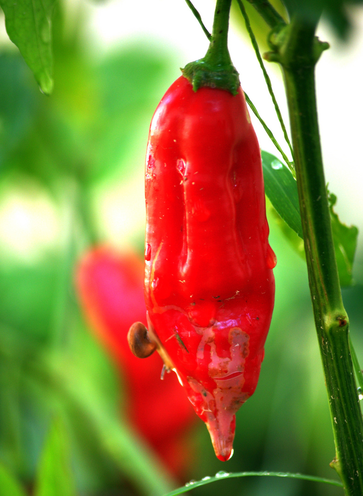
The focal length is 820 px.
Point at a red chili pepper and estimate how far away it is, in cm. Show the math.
Location: (207, 251)
Opposite edges: (186, 79), (222, 459)
Apparent span = √((222 − 186)² + (459 − 79)²) = 382 px
Real span ≈ 8.3 cm
Distance from the camera = focal length × real span / apparent span = 820 × 8.3 / 382 = 17.8 cm
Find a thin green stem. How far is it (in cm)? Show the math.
Location: (270, 134)
Opposite edges: (245, 91), (294, 175)
Apparent span = √((294 − 245)² + (175 − 91)²) = 97 px
Real span ≈ 2.2 cm
Distance from the camera = focal length × real span / apparent span = 820 × 2.2 / 97 = 18.6 cm
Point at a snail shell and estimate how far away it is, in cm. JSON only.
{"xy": [140, 341], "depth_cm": 18.4}
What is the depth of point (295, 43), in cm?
15.9
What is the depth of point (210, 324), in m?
0.178
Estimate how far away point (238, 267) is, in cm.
17.6
